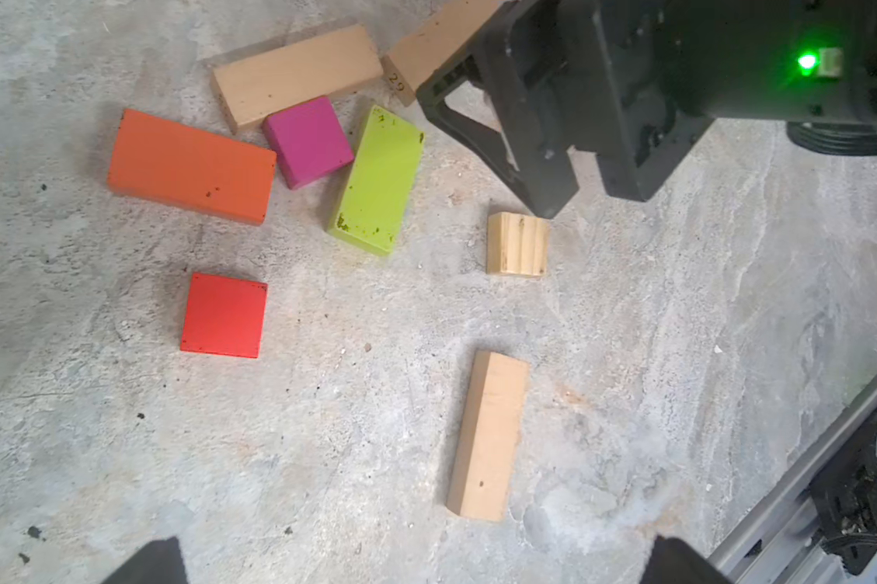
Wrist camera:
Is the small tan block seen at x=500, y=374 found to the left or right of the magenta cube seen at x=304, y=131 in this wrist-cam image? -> Right
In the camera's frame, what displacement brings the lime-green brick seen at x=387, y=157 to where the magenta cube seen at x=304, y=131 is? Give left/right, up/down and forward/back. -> Left by 1.4 in; up by 0.3 in; back by 0.6 in
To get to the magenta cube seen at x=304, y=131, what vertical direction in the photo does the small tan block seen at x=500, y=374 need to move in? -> Up
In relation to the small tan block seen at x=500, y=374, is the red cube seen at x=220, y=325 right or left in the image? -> Left
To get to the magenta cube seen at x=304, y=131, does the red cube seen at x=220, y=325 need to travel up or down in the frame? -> Up
